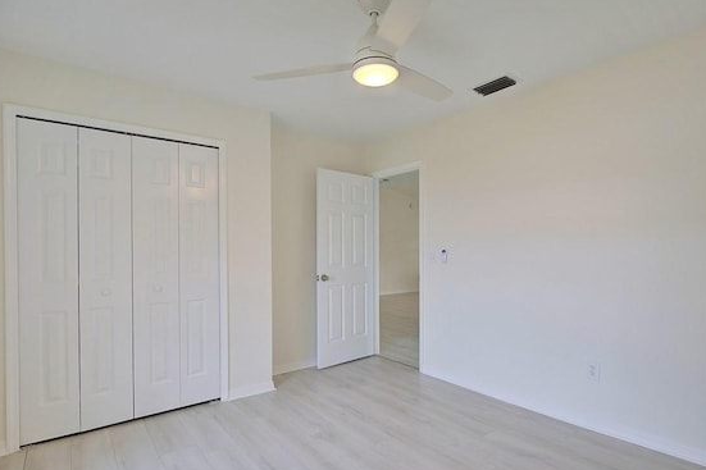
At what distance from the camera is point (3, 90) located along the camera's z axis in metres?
2.37

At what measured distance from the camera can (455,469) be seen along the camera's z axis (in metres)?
1.97

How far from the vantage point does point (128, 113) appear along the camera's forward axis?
2735mm

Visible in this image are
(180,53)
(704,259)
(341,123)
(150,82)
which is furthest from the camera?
(341,123)

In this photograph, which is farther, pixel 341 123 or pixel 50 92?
pixel 341 123

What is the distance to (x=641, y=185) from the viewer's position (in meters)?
2.20

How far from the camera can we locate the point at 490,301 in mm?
3016

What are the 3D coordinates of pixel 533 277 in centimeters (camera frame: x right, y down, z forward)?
(140, 33, 273)

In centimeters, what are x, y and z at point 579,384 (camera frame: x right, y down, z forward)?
(159, 105, 243)

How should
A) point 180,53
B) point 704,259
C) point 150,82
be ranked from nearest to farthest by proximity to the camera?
1. point 704,259
2. point 180,53
3. point 150,82

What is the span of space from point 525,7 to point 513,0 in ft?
0.32

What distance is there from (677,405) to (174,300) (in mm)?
3426

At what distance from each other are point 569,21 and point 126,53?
260 cm

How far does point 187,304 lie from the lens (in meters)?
2.92

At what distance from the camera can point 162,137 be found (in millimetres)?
2860

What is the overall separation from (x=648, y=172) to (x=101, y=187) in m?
3.58

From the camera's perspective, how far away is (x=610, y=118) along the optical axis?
2.35 m

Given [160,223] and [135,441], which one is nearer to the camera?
[135,441]

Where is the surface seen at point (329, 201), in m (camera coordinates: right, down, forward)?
(-0.24, -0.35, 3.89)

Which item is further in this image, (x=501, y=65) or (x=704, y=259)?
(x=501, y=65)

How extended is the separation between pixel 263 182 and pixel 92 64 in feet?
4.46

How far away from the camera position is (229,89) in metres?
2.86

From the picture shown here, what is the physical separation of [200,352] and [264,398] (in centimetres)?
64
